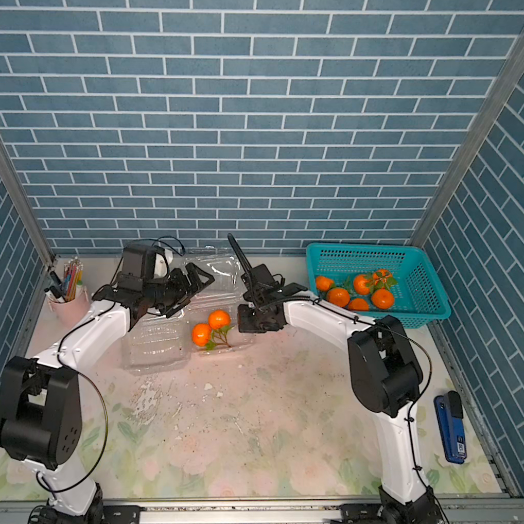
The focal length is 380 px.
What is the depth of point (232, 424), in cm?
88.9
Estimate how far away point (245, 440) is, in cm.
86.5
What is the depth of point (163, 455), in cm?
84.1
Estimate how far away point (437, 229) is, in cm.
114.0
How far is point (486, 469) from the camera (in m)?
0.83
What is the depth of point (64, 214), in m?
1.14
